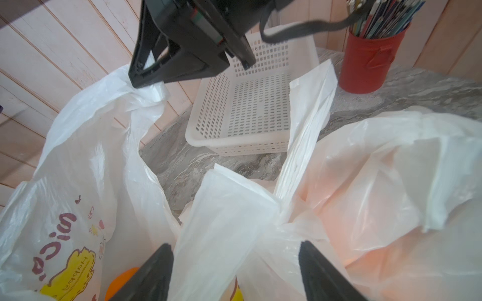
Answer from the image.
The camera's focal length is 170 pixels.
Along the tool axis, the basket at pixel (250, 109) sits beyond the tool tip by 39.1 cm.
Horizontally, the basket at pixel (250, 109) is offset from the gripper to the right.
